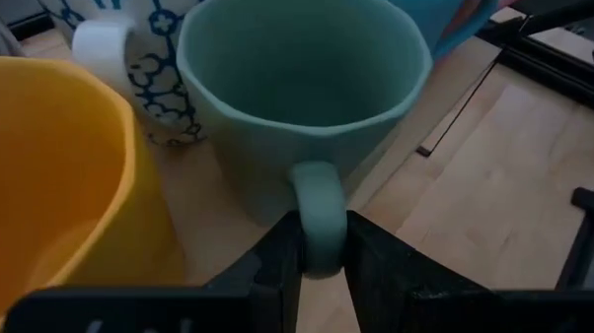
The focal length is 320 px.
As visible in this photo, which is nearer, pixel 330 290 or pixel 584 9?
pixel 330 290

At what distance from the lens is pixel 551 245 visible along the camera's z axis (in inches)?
13.62

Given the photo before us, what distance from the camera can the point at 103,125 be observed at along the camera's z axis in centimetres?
9.9

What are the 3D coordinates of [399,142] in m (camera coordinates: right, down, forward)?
(0.069, -0.016, 0.215)

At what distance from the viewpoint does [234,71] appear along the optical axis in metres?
0.141

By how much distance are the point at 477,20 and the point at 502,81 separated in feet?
1.146

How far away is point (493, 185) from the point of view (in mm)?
383

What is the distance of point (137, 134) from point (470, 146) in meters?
0.425

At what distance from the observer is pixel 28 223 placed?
0.135 meters

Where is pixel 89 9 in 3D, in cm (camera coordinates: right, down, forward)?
(-7.3, -5.6, 11.2)

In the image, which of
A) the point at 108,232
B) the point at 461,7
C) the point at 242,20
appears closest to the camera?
the point at 108,232

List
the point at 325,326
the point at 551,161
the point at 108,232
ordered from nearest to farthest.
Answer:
the point at 108,232
the point at 325,326
the point at 551,161

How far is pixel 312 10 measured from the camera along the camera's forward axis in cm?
13.5

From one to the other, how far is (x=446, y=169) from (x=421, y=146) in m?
0.041

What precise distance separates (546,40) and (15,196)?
69.6 cm

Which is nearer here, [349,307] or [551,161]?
[349,307]

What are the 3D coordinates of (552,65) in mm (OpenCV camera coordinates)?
(395, -157, 494)

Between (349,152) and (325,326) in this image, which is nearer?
(349,152)

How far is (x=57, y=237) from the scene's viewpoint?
14.9 cm

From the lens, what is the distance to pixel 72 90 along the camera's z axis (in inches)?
3.72

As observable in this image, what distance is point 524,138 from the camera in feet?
1.408

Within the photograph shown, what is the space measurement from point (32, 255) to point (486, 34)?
61.2 centimetres

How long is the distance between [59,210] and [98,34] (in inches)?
3.22
